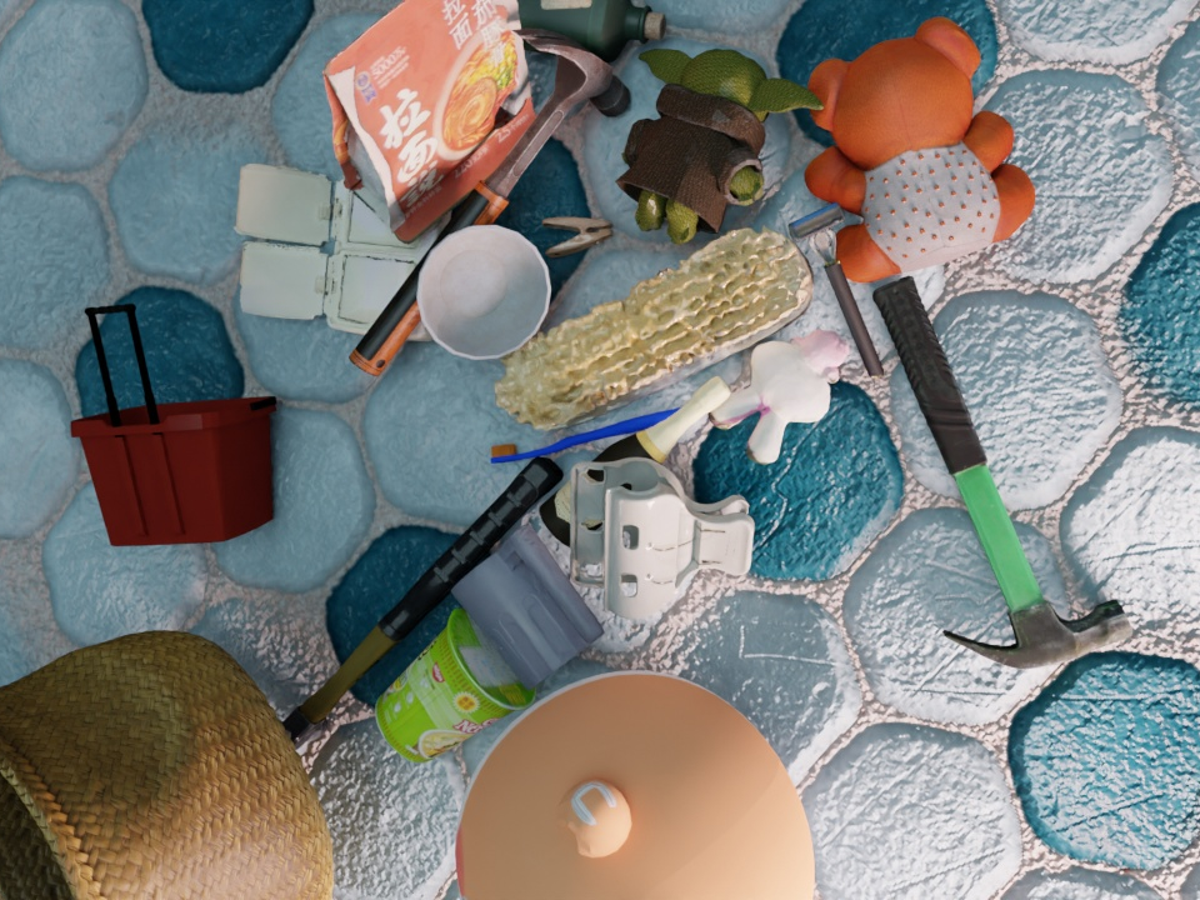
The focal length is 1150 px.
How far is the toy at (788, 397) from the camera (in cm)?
91.5
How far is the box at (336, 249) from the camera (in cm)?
98.6
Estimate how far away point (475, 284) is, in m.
0.885
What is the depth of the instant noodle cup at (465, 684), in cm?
95.1
